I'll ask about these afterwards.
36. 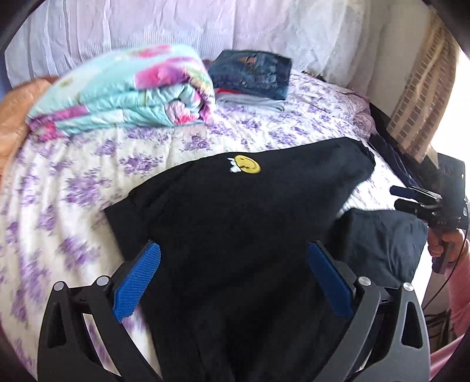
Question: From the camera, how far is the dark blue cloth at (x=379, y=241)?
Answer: 251 mm

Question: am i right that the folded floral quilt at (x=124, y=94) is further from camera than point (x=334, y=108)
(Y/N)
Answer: N

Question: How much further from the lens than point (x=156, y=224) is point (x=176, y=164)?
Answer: 74 mm

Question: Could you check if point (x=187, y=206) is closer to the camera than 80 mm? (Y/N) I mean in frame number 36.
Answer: N

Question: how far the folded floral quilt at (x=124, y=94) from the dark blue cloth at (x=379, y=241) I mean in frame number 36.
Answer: 550 mm

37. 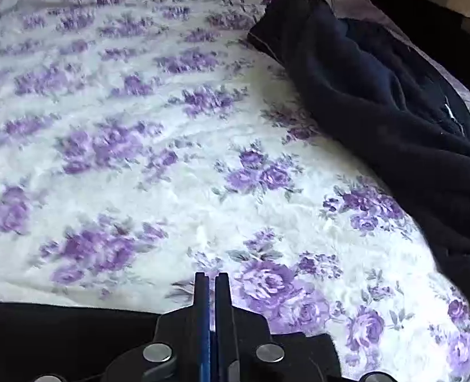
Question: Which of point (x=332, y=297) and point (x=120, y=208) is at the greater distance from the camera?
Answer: point (x=120, y=208)

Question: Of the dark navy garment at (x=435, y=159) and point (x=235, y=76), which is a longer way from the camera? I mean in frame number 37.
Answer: point (x=235, y=76)

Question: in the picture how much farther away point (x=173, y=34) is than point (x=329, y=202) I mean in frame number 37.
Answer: 216 mm

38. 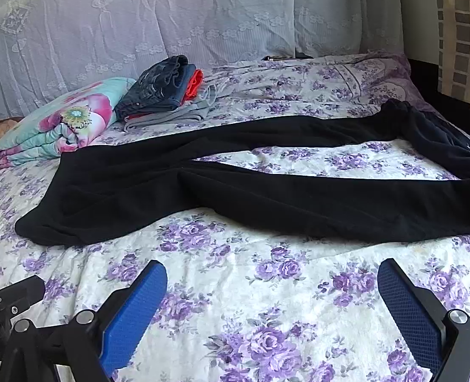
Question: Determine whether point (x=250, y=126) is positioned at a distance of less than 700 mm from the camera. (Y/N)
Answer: Y

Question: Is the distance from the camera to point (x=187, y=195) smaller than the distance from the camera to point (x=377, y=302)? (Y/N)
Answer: N

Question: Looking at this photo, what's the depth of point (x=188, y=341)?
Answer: 170 mm

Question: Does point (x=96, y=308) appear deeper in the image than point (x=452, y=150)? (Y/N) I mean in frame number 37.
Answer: N

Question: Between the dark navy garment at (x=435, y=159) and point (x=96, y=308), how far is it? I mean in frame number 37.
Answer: 201 mm

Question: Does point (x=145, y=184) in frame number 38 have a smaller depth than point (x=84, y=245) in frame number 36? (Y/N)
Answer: N

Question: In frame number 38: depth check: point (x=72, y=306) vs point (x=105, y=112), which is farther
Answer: point (x=105, y=112)

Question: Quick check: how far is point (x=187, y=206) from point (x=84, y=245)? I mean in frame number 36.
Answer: 132 mm

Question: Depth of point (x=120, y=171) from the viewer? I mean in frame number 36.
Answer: 222 mm

